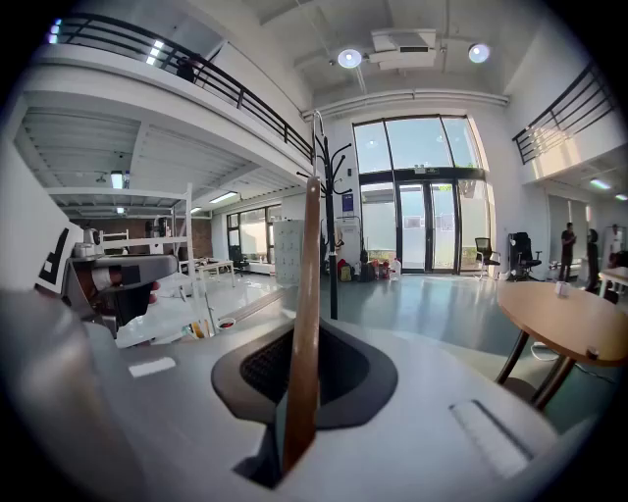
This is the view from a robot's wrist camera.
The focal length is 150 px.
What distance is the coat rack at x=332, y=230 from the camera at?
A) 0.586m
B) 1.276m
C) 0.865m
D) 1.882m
C
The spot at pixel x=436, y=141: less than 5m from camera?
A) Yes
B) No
A
